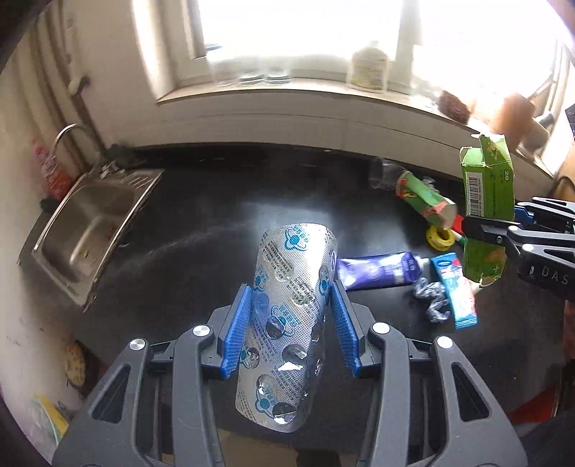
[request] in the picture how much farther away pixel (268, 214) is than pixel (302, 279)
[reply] 0.28 meters.
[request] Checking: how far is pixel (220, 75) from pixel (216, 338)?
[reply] 0.50 meters.
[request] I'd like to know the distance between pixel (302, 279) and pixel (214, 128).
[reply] 0.46 meters.
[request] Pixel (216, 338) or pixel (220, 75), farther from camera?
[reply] Pixel (220, 75).
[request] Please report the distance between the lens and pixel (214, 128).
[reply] 0.45 meters.
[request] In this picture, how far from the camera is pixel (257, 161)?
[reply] 0.48 meters.
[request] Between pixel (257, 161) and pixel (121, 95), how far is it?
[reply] 0.44 meters.
